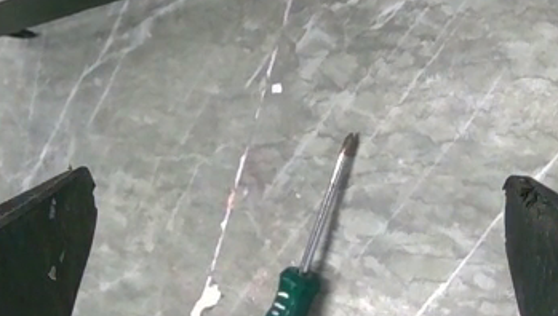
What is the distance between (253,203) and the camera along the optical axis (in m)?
0.393

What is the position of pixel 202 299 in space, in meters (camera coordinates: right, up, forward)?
(-0.044, -0.081, 0.413)

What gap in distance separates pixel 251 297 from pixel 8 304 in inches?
11.14

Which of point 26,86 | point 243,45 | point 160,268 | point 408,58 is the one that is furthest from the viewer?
point 26,86

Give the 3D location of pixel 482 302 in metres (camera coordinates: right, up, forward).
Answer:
(0.090, -0.064, 0.309)

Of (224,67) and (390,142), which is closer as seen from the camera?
(390,142)

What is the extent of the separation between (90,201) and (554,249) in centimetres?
9.4

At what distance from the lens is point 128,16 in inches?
18.40

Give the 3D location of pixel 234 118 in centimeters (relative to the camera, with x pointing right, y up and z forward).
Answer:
(-2.5, 2.3, 40.4)

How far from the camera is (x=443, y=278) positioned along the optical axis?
32.0 cm

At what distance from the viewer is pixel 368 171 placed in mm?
347

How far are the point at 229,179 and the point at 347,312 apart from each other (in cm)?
10.4

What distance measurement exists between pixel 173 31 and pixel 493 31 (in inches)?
8.34

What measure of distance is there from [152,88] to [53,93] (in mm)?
107

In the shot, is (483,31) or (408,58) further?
(408,58)

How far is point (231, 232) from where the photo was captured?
0.402 meters

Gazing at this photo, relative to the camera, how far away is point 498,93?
0.306m

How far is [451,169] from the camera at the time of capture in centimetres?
31.9

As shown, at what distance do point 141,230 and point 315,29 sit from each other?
175mm

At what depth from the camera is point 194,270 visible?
1.371ft

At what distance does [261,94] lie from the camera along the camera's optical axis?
1.285 feet

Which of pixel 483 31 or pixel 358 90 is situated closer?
pixel 483 31

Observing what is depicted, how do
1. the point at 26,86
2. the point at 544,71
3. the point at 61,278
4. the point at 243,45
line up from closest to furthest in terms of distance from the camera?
the point at 61,278, the point at 544,71, the point at 243,45, the point at 26,86
